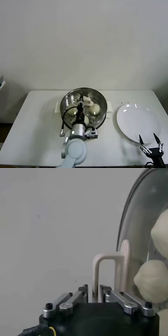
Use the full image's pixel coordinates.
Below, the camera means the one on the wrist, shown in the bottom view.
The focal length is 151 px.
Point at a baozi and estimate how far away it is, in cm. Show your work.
Pixel: (152, 280)
Edges: (144, 263), (163, 301)
Size in pixels = sqrt((163 - 144)^2 + (301 - 263)^2) = 42 px
Actual size ≈ 7.0 cm
Distance from the camera = focal length * actual size / size in pixels = 151 * 7.0 / 42 = 25.2 cm
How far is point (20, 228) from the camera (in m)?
0.527
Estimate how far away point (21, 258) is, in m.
0.532
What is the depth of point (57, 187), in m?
0.526
